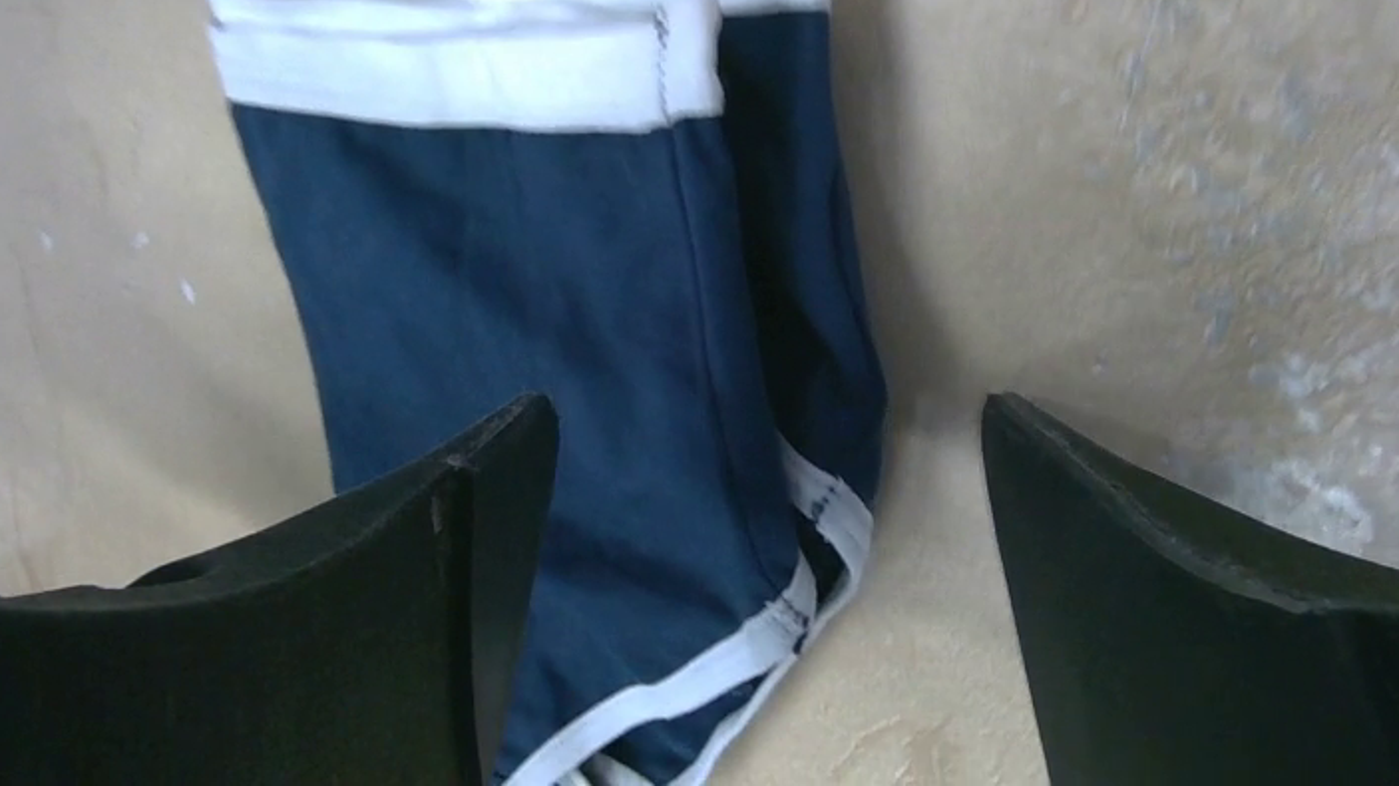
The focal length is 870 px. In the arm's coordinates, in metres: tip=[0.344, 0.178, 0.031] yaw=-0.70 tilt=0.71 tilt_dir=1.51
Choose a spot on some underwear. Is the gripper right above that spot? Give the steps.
Underwear: at (530, 104)
Spot straight below the gripper: (769, 411)
Offset right in the image: about -0.047 m
Offset up in the image: about 0.049 m
Image right, in the arm's axes = (cos(yaw), sin(yaw)) = (cos(-0.70), sin(-0.70)) = (0.765, -0.644)
Image up, in the arm's axes = (-sin(yaw), cos(yaw)) = (0.644, 0.765)
Move = offset right * image right + offset up * image up = -0.047 * (0.765, -0.644) + 0.049 * (0.644, 0.765) = (-0.004, 0.068) m
New position = tip + move = (0.344, 0.178) + (-0.004, 0.068) = (0.340, 0.246) m
Length of the move = sqrt((-0.004)^2 + 0.068^2) = 0.068 m
Lined up (within 0.02 m)? 0.068 >= 0.02, so no
